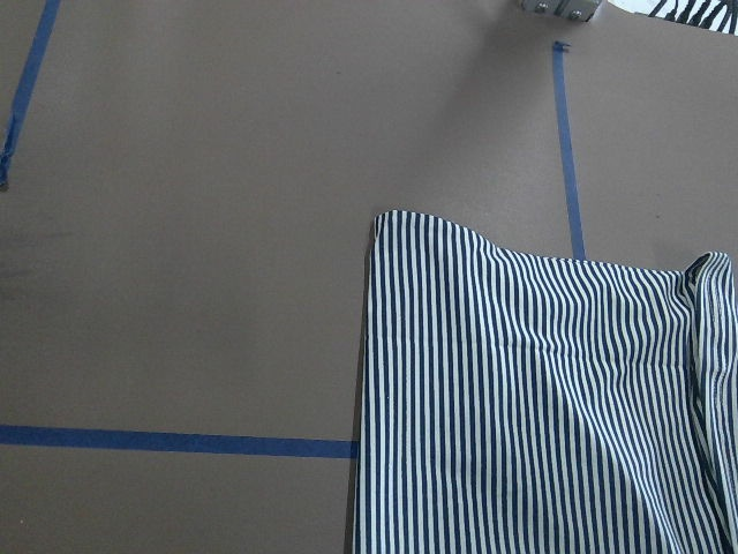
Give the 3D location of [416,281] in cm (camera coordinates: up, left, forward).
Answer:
(-0.1, -3.2, 36.4)

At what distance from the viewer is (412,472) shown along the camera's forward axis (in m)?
0.322

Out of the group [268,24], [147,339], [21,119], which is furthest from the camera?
[268,24]

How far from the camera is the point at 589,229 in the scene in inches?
16.13

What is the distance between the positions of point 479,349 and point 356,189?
14.0cm

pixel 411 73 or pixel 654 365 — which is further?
pixel 411 73

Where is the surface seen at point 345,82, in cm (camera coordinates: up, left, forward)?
(15.2, 1.9, 41.4)

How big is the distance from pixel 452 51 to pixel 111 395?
362 mm

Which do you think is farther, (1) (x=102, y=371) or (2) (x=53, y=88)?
(2) (x=53, y=88)

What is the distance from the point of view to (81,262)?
330 mm

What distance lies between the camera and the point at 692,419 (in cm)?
36.8

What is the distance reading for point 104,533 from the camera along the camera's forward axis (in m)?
0.285

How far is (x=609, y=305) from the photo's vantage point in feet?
1.264

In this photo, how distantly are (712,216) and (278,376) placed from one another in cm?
36.9

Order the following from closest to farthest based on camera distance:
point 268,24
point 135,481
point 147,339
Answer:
point 135,481, point 147,339, point 268,24

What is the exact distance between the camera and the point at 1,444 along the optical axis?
0.950ft

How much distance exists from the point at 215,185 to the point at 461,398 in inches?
8.53

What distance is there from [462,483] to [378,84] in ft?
0.967

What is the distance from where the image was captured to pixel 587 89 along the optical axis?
1.500ft

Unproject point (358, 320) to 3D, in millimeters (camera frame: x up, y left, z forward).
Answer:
(-26, 8, 352)

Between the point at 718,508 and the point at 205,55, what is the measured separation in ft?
1.555

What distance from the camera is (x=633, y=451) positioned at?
0.350 metres

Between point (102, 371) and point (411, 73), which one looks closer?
point (102, 371)
